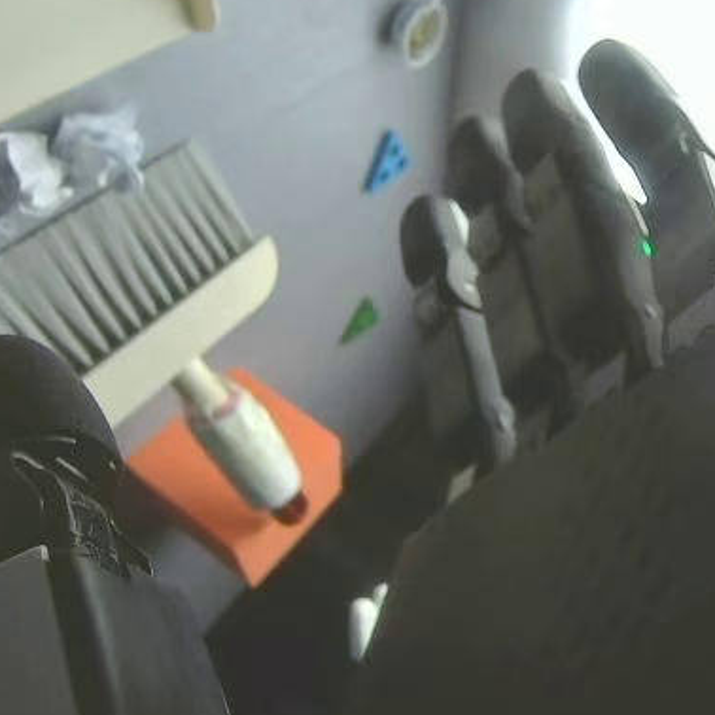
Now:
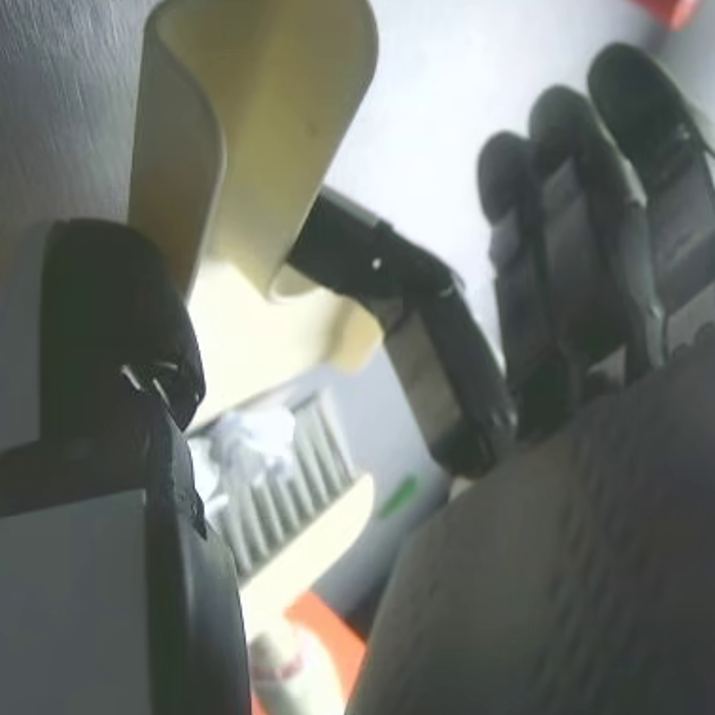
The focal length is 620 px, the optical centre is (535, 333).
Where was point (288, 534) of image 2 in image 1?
[189, 285]
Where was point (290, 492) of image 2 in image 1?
[182, 244]
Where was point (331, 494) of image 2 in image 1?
[230, 254]
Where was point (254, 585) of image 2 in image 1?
[158, 329]
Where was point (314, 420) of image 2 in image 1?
[190, 174]
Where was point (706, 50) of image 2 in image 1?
out of view
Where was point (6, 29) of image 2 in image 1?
out of view
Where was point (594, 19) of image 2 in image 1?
out of view
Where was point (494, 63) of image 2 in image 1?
out of view
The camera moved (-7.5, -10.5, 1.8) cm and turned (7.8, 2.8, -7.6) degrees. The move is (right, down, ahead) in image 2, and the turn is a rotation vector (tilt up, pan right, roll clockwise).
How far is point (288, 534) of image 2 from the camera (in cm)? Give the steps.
Match in image 1: (189, 285)
Lens distortion: small
Without the rotation = (189, 285) rotated by (-7.8, -2.8, 7.6) degrees = (155, 321)
Shift in y = 321 - 534 = -213 px
Pixels from centre = 321 - 333 = -12 px
Depth = (focal length · move down - pixels from centre · move ahead) / shift = (620 · (-10.5) - (-12) · 1.8) / (-213) = (-6510 - (-21.6)) / (-213) = -6488.4 / (-213) = 30.5 cm
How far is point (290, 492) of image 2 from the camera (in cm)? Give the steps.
Match in image 1: (182, 244)
Lens distortion: small
Without the rotation = (182, 244) rotated by (-7.8, -2.8, 7.6) degrees = (156, 279)
Shift in y = 279 - 492 = -213 px
Pixels from centre = 279 - 333 = -54 px
Depth = (focal length · move down - pixels from centre · move ahead) / shift = (620 · (-10.5) - (-54) · 1.8) / (-213) = (-6510 - (-97.2)) / (-213) = -6412.8 / (-213) = 30.1 cm
